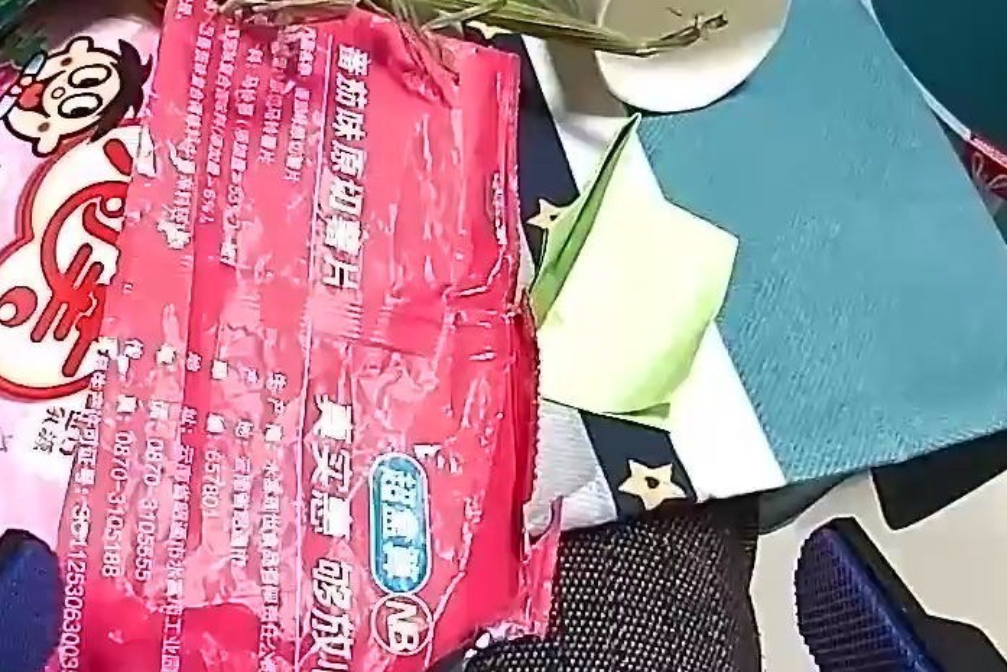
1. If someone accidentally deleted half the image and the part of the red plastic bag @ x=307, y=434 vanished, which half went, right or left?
Left
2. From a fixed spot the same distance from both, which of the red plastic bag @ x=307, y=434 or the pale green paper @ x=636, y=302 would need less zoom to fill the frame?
The red plastic bag
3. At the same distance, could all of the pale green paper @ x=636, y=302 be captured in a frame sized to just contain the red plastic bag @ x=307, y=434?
Yes
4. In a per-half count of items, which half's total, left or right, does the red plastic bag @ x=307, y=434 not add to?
Right
